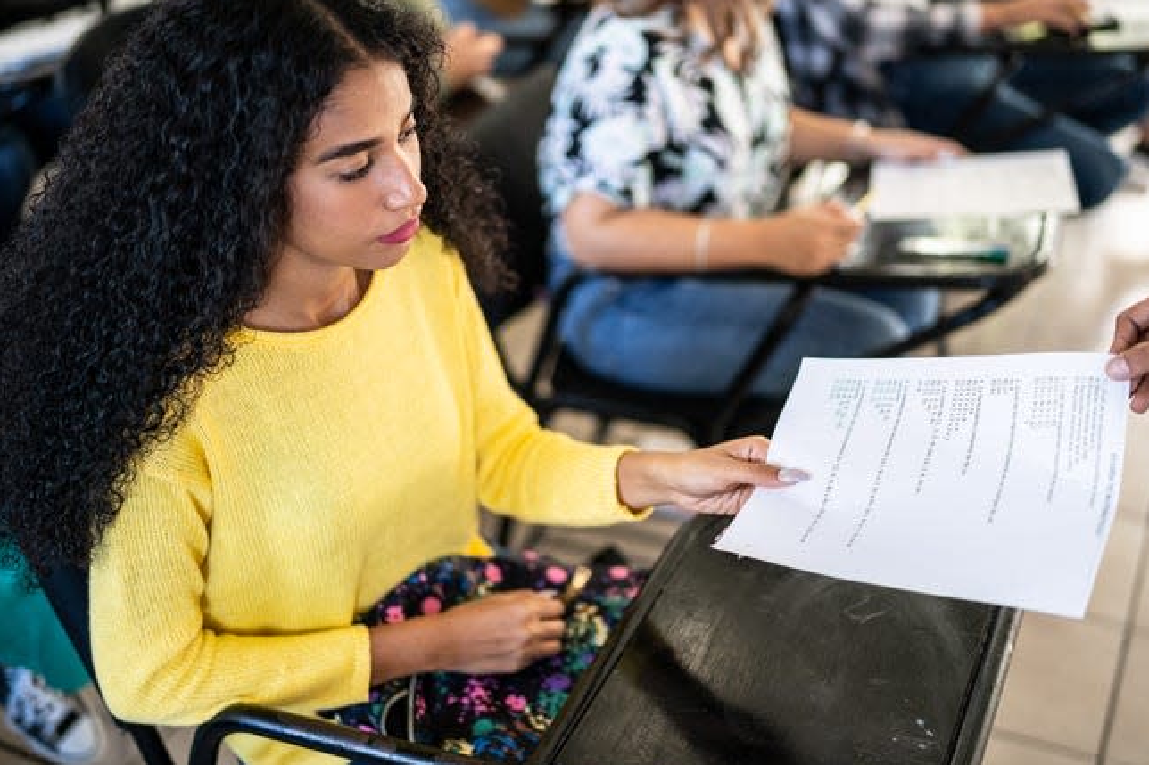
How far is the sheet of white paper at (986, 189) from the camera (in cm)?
191.3
